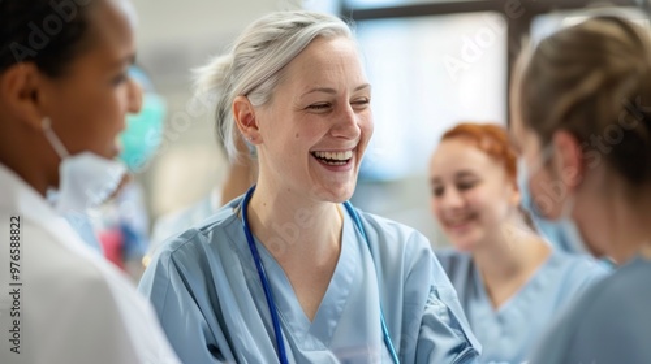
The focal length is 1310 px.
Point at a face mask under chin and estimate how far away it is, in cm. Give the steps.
Location: (81, 177)
Edges: (43, 120), (103, 202)
Size in the image = √((103 - 43)² + (202 - 120)²) = 102 px
Physical size ≈ 11.0 cm
Distance = focal length · physical size / size in the image = 1310 · 11.0 / 102 = 141.3 cm
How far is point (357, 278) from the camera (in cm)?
160.4
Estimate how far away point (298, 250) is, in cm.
161.7
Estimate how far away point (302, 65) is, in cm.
154.6
